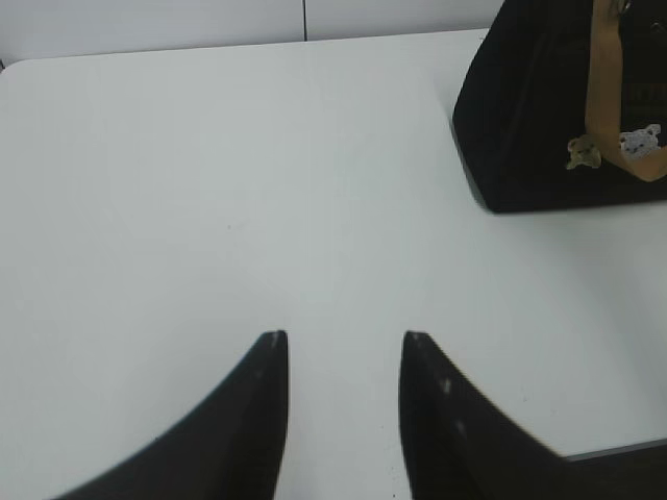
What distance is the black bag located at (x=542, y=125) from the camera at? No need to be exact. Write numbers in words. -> Thirty-nine centimetres
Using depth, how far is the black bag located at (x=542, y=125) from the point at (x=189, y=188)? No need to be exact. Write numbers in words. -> Thirty-one centimetres
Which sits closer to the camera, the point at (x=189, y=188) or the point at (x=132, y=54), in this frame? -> The point at (x=189, y=188)
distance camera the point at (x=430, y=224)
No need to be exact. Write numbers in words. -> Forty-five centimetres
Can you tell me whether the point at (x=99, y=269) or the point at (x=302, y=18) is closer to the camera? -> The point at (x=99, y=269)
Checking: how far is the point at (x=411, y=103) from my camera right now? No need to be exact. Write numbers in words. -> Fifty-seven centimetres
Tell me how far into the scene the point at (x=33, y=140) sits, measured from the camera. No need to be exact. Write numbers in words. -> Fifty-one centimetres
